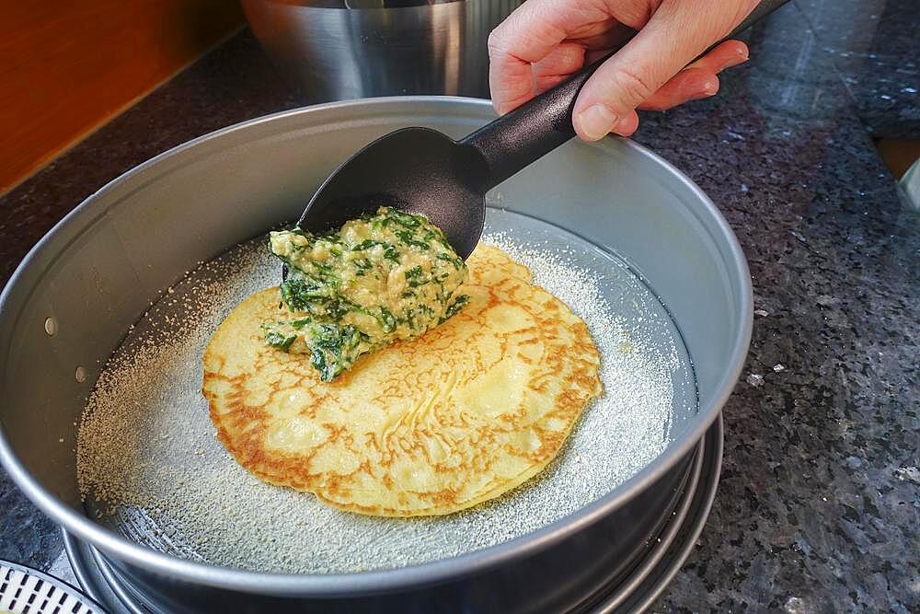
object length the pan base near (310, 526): 23.5 cm.
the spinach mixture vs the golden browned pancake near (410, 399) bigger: The golden browned pancake.
